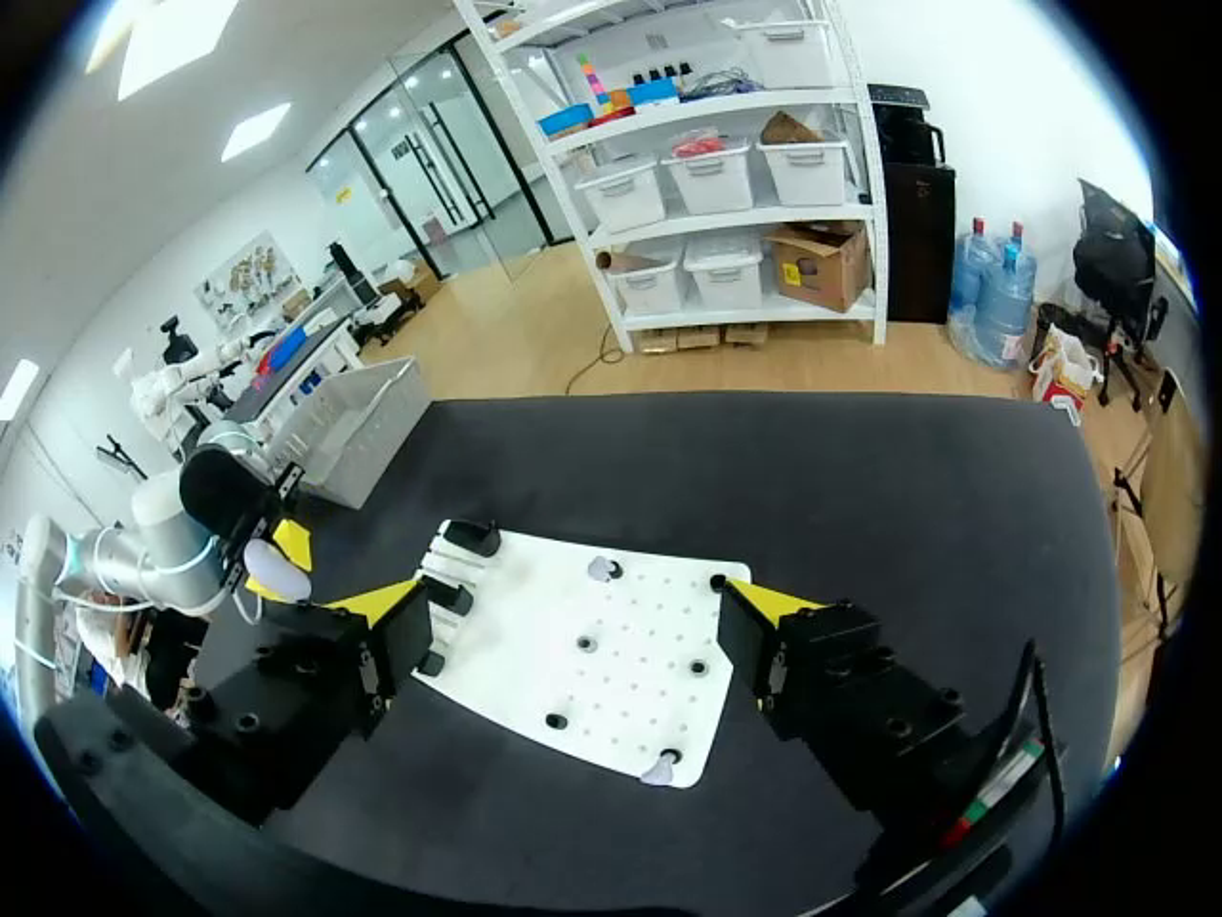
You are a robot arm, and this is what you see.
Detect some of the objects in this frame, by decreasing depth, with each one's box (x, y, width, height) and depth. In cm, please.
1. cardboard box: [378, 260, 63, 44], 374.2 cm
2. cardboard box: [634, 329, 44, 24], 174.6 cm
3. cardboard box: [678, 325, 42, 25], 166.5 cm
4. white plastic storage box: [607, 241, 80, 74], 155.4 cm
5. cardboard box: [724, 323, 45, 23], 154.6 cm
6. white metal shelf: [622, 281, 254, 51], 140.0 cm
7. white plastic storage box: [684, 233, 78, 78], 135.5 cm
8. white plastic storage box: [575, 155, 89, 78], 121.8 cm
9. cardboard box: [766, 222, 107, 91], 114.8 cm
10. white metal shelf: [590, 181, 284, 67], 109.3 cm
11. white plastic storage box: [663, 138, 91, 76], 108.2 cm
12. white plastic storage box: [756, 141, 92, 65], 92.5 cm
13. gray plastic bin: [271, 357, 161, 153], 67.7 cm

